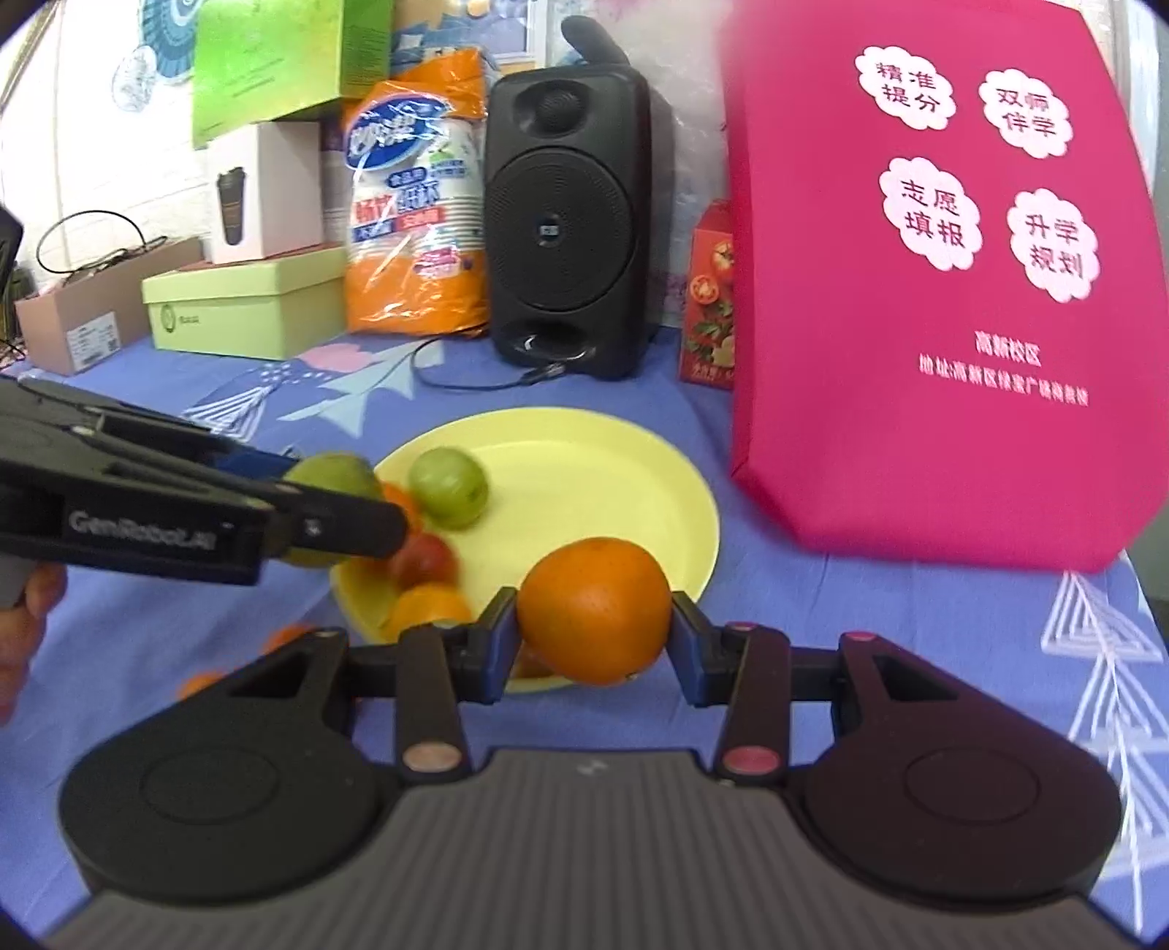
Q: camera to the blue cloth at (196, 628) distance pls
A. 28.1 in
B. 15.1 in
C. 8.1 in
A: C
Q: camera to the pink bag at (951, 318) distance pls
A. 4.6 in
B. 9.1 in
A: B
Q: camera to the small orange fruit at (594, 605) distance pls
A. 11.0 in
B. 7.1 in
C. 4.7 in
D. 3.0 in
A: C
